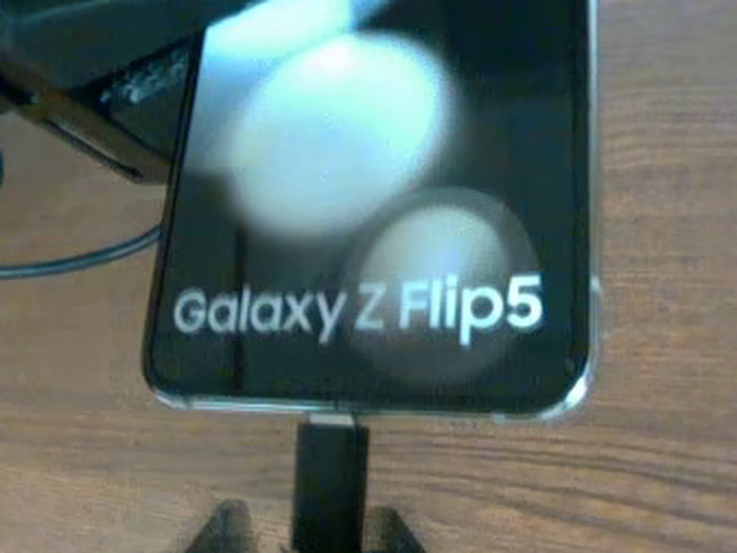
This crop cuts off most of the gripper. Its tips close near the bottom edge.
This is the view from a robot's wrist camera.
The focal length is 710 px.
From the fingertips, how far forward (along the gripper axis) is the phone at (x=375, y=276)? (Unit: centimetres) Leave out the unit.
1.4
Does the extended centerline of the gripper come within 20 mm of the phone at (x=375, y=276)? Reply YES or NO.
NO.
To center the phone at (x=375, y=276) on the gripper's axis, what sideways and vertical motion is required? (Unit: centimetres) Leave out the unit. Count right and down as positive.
0.8, -3.2
